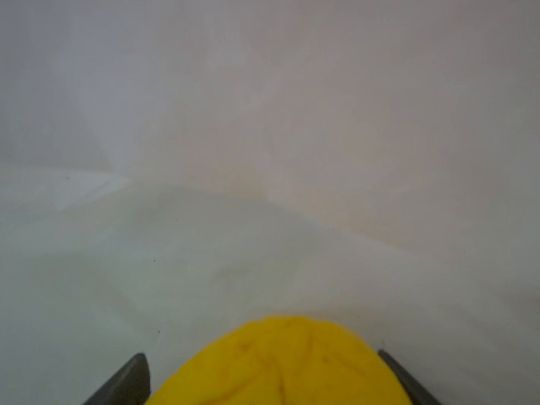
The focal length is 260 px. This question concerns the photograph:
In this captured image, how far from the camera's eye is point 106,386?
2.79 inches

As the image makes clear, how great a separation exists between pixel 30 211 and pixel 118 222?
3.86 inches

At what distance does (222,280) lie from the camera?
0.432 ft

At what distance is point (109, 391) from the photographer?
0.222ft

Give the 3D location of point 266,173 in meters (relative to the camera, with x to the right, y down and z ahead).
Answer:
(-0.003, -0.016, 0.167)

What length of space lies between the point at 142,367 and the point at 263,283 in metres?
0.061

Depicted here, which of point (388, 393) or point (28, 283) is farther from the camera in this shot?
point (28, 283)

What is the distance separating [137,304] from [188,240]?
0.042 m

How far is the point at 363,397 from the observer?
0.063 m

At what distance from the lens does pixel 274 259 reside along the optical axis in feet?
0.432

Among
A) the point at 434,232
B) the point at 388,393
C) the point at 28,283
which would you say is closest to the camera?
the point at 388,393

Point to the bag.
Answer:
[257,117]

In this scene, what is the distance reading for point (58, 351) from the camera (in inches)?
5.10

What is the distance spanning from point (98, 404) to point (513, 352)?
0.135 metres

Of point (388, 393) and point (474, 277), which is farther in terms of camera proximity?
point (474, 277)

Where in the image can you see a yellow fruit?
[277,383]

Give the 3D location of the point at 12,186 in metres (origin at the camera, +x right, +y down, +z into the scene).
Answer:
(-0.246, -0.014, 0.236)

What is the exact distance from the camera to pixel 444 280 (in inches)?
4.29

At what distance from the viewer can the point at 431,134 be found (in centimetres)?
15.8
